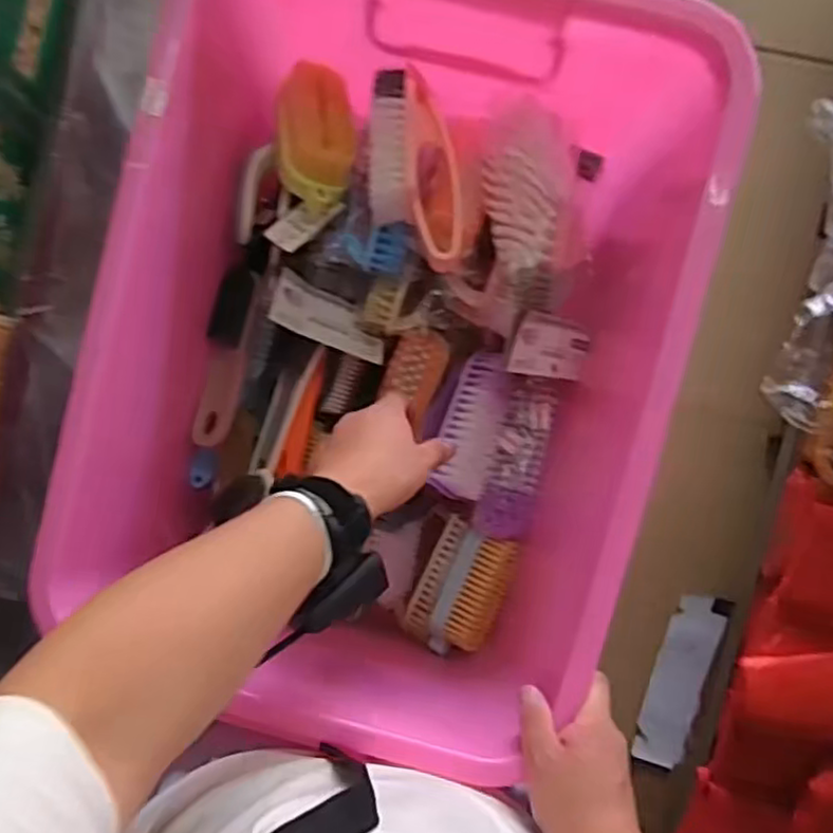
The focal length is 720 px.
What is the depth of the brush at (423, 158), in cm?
55.9
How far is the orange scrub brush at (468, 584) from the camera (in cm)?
69.7
